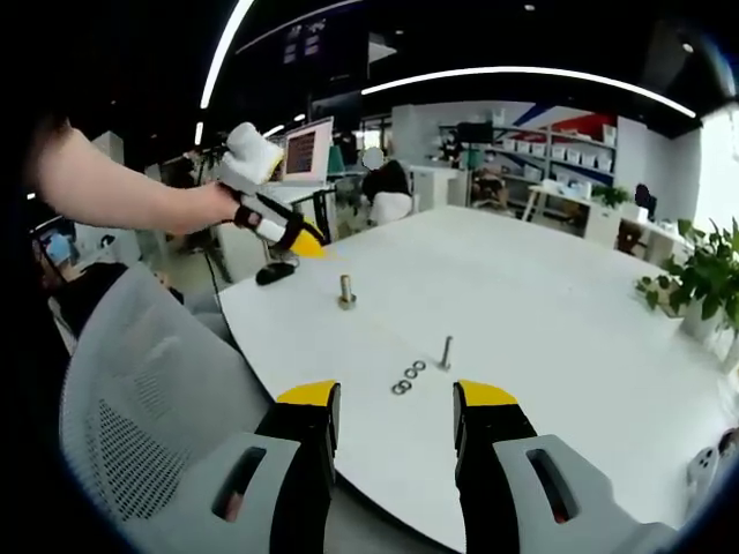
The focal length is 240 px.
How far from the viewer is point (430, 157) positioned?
5452 mm

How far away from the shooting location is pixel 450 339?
1.021 feet

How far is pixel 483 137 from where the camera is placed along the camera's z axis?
10.957ft

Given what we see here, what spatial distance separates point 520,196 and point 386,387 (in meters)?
5.28

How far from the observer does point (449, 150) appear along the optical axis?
14.230 feet

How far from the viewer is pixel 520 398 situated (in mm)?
269

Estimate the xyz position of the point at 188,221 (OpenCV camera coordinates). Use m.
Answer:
(-0.234, -0.066, 0.212)

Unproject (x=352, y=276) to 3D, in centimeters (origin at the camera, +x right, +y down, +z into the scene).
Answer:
(-8.5, -0.2, 59.1)

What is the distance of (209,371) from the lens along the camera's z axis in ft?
0.80

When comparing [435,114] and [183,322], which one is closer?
[183,322]

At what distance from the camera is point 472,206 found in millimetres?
4172

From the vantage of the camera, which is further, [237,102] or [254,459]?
[237,102]

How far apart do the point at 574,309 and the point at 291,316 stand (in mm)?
607

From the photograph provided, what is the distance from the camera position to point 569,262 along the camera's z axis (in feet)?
2.10

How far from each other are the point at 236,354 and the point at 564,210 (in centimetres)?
498.4

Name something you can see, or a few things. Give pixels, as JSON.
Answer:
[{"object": "grey mesh chair", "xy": [139, 404]}]

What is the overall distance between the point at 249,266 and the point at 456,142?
14.070 feet

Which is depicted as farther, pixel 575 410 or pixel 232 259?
pixel 232 259
